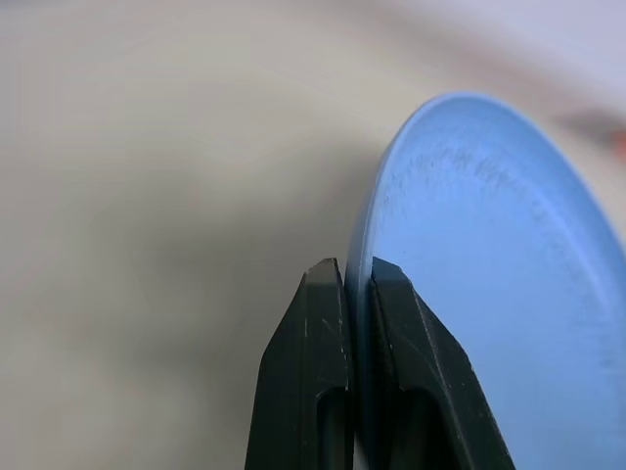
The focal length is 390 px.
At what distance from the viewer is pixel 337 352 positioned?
0.214 ft

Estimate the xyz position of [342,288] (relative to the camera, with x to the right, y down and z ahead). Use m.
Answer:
(0.006, 0.010, 0.078)

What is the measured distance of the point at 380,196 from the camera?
3.70 inches

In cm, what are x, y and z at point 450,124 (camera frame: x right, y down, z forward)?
(5.5, -4.4, 15.3)

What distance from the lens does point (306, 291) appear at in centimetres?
7.6

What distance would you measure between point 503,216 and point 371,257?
0.394 ft

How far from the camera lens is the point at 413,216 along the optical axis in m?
0.14

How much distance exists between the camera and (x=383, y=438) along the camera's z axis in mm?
66

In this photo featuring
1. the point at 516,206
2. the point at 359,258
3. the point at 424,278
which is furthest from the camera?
the point at 516,206

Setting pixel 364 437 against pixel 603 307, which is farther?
pixel 603 307

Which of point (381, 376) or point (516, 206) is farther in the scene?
point (516, 206)

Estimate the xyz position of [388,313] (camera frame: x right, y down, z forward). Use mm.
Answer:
(14, 14, 70)

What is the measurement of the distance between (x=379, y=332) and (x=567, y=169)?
169 mm

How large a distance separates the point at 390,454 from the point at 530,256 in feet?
0.49

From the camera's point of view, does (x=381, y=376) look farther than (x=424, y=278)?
No

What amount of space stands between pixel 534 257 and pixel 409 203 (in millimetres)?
89

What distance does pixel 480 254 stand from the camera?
15.9cm

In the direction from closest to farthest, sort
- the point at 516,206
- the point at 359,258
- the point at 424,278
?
the point at 359,258, the point at 424,278, the point at 516,206

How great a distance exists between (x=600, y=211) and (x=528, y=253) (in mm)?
47

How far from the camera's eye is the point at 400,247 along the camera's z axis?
0.13 m

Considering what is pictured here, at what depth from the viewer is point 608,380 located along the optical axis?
18.3cm

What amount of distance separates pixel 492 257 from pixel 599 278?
0.07 meters

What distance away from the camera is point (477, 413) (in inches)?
2.30
